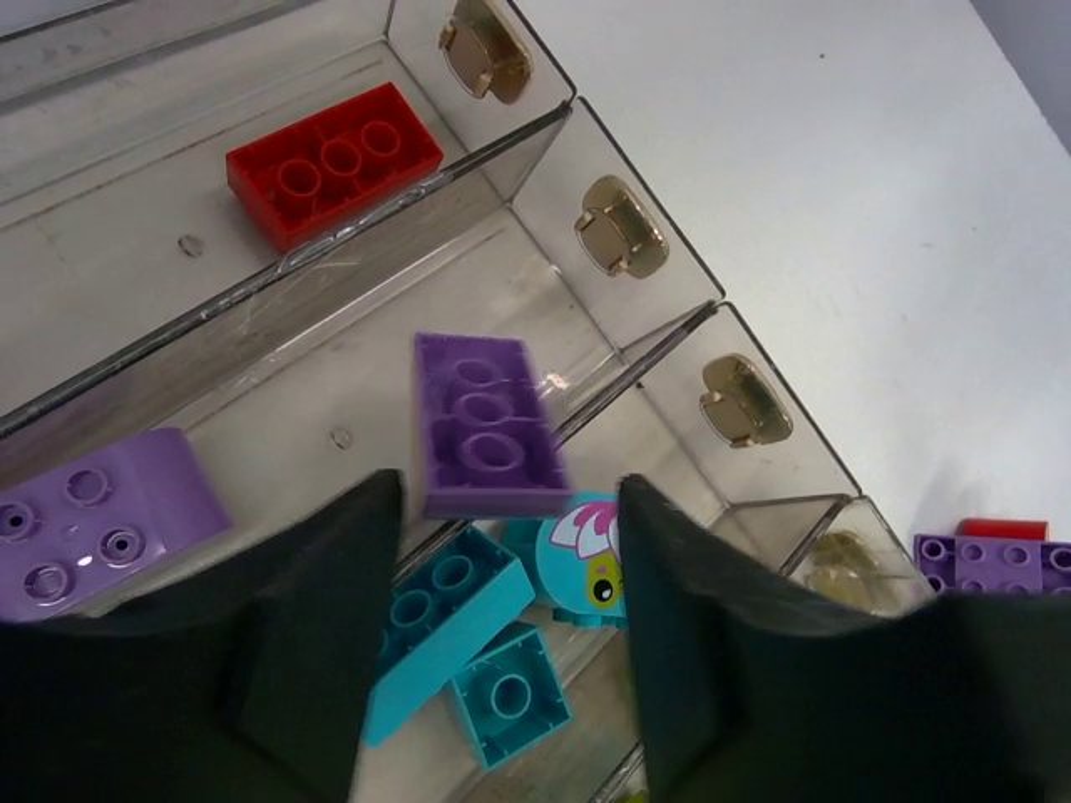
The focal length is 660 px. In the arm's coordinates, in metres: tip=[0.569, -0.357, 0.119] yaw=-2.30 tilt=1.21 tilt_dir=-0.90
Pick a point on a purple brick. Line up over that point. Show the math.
Purple brick: at (84, 526)
Spot straight below the gripper: (504, 486)
Offset right in the image ≈ -0.088 m
Offset up in the image ≈ -0.009 m
Image right, in the arm's axes = (cos(yaw), sin(yaw)) = (cos(-2.30), sin(-2.30)) = (-0.666, -0.746)
Image up, in the arm's axes = (-sin(yaw), cos(yaw)) = (0.746, -0.666)
Move = offset right · image right + offset up · image up = -0.088 · (-0.666, -0.746) + (-0.009) · (0.746, -0.666) = (0.052, 0.072) m
Target = tip + move = (0.569, -0.357) + (0.052, 0.072) = (0.621, -0.285) m
Length of the move = √(0.052² + 0.072²) = 0.089 m
Lined up to begin with (within 0.02 m)? 0.089 ≥ 0.02, so no
